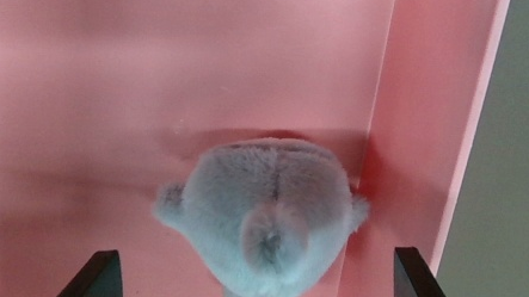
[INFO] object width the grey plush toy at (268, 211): 8.1cm.
